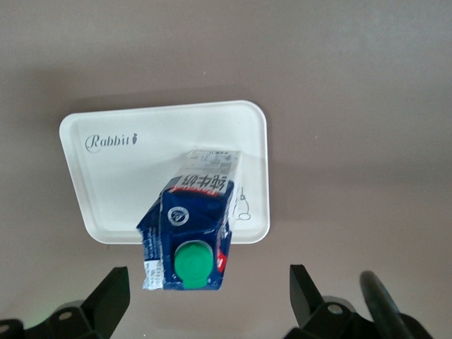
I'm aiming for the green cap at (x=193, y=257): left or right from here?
Left, I think.

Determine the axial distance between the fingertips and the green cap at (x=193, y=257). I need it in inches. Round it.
2 inches in the pointing direction.

